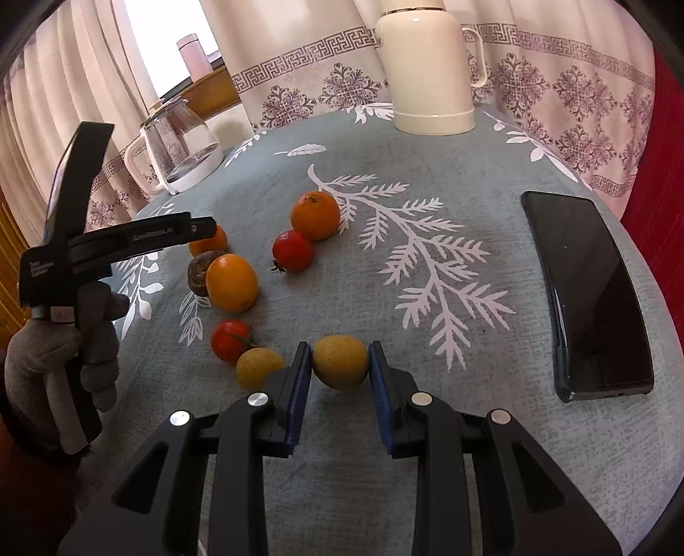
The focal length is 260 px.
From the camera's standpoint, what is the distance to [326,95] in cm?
48.9

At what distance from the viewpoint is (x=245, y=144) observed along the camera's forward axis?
0.495 m

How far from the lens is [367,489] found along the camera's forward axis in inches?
3.44

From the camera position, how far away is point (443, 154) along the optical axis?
9.83 inches

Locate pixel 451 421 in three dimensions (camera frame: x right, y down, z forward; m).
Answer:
(0.032, 0.040, 0.063)

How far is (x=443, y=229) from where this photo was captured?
0.176 m

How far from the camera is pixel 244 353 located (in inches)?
5.25

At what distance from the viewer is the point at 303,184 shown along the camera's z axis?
27.6 cm

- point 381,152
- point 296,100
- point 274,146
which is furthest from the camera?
point 296,100

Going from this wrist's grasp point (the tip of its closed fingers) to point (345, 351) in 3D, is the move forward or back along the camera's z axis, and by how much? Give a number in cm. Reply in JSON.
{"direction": "back", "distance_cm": 1.8}

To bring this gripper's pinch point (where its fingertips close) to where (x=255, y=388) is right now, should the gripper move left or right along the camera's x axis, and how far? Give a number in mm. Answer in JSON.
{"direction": "left", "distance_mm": 45}

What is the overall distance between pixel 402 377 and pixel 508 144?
0.299 metres

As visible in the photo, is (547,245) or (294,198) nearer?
(547,245)

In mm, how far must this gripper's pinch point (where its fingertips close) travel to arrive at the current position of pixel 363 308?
33

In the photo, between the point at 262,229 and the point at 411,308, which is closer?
the point at 411,308

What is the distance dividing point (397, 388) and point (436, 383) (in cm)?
4.0

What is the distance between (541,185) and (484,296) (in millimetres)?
146

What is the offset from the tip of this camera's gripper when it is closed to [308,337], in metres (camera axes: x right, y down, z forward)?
(-0.019, -0.005, 0.021)

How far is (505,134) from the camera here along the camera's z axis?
0.816 ft

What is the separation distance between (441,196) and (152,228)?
0.217 m

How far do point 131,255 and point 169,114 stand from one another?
0.451 m

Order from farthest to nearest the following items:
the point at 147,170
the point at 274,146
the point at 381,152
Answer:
the point at 147,170 > the point at 274,146 > the point at 381,152

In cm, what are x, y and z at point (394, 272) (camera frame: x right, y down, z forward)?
(3.4, -0.6, 16.3)

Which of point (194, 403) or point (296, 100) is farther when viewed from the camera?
point (296, 100)

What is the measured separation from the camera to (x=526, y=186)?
7.13 inches

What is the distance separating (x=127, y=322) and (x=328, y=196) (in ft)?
0.827

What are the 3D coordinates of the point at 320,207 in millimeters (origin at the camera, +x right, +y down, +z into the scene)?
(-14, -55, 189)
